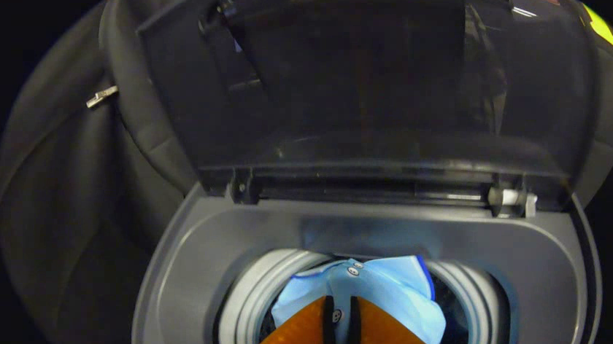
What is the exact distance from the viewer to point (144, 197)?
2.303 ft

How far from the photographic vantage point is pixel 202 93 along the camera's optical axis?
0.182 m

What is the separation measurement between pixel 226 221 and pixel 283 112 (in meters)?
0.124

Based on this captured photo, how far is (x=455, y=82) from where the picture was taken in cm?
11.9

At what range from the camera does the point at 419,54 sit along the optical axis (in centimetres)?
11.6

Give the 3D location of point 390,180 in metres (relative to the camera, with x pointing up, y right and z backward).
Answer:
(-0.006, 0.065, -0.178)

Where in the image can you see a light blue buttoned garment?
(382, 291)

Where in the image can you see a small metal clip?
(102,96)

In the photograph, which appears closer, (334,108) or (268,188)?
(334,108)

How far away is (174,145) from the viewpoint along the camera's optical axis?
679 mm

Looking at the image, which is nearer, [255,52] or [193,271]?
[255,52]

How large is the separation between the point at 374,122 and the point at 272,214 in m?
0.119

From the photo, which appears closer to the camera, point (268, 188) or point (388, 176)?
point (388, 176)

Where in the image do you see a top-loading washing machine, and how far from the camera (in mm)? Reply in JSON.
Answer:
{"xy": [199, 253], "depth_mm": 201}

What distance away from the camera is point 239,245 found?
0.717 ft

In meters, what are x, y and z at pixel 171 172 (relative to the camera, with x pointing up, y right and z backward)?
(0.016, -0.455, -0.718)

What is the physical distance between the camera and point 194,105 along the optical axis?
0.631ft

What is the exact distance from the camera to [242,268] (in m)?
0.221

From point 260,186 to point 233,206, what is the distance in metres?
0.033

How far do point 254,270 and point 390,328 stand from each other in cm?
16.6
